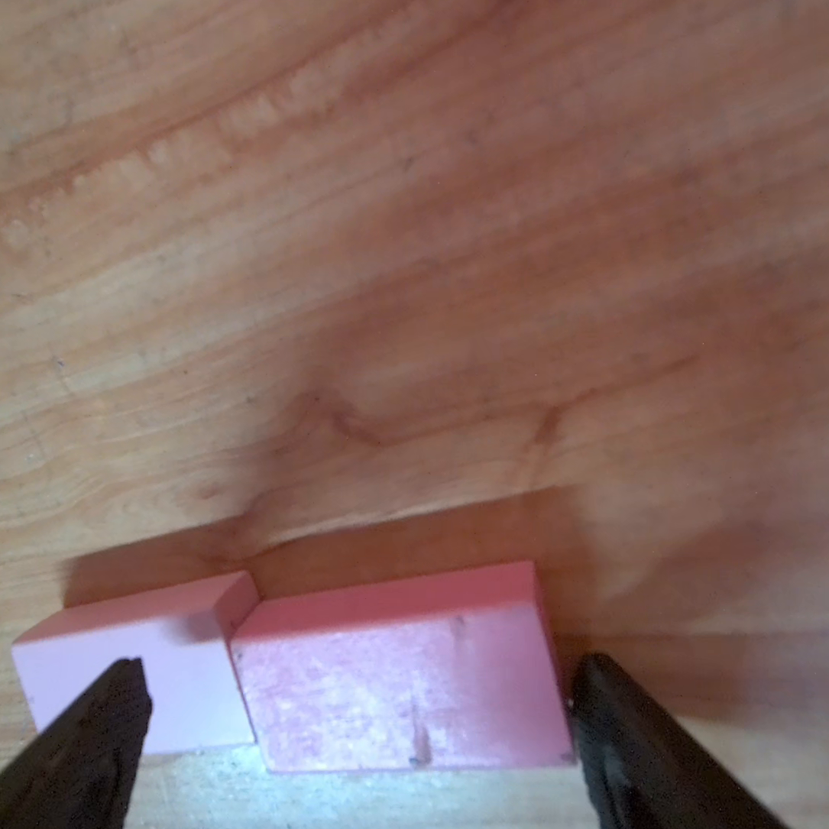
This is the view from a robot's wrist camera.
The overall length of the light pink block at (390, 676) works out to 6 cm.
